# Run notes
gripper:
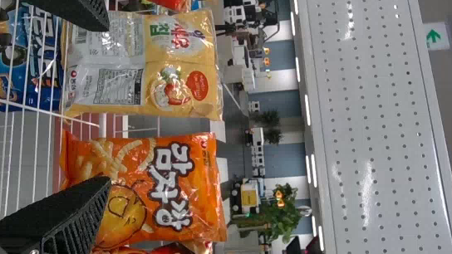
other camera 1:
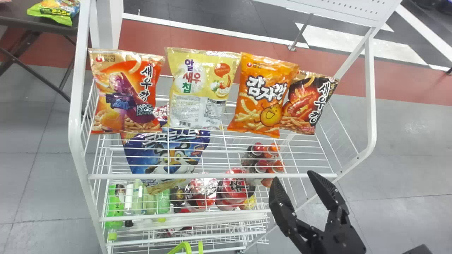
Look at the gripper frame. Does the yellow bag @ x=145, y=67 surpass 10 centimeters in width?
yep
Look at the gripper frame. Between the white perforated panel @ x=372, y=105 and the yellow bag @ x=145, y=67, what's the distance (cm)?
34.4 centimeters
